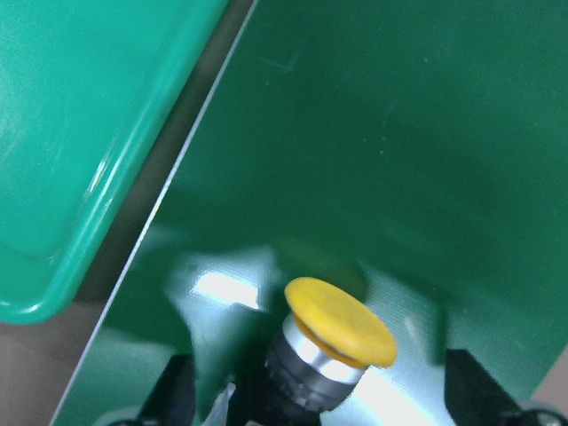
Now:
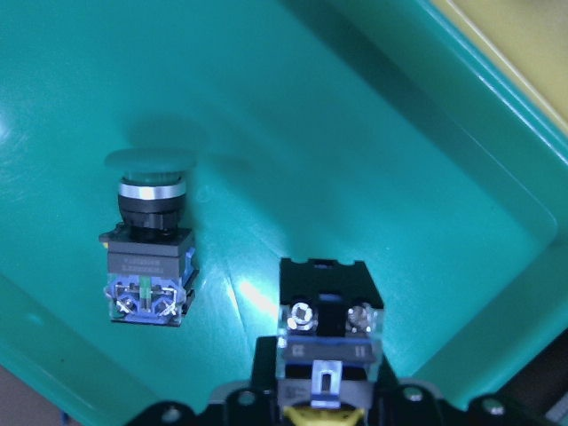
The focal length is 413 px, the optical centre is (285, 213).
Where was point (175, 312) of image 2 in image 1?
out of view
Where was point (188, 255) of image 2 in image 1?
out of view
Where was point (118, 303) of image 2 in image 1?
out of view
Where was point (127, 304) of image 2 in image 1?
out of view
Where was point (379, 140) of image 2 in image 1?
out of view
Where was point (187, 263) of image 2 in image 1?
out of view
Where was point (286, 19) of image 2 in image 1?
out of view
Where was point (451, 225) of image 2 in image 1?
out of view
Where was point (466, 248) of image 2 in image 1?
out of view
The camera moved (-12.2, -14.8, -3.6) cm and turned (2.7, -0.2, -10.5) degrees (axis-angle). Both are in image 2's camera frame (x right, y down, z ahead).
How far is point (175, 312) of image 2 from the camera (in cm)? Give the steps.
Same point in image 1: out of view, so can't triangulate
Depth by eye ≈ 19.1 cm
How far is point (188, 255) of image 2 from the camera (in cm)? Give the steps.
Same point in image 1: out of view, so can't triangulate
Depth by eye ≈ 19.7 cm
